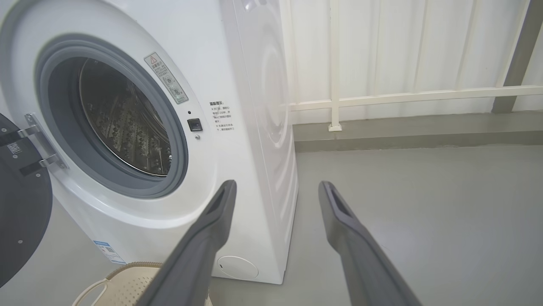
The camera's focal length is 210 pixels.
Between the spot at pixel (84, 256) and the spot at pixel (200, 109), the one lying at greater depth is the spot at pixel (84, 256).
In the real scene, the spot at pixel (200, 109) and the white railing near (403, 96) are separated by 1143 mm, point to point.
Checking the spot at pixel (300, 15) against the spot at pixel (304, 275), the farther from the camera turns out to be the spot at pixel (300, 15).
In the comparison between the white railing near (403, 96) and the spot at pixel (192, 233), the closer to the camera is the spot at pixel (192, 233).
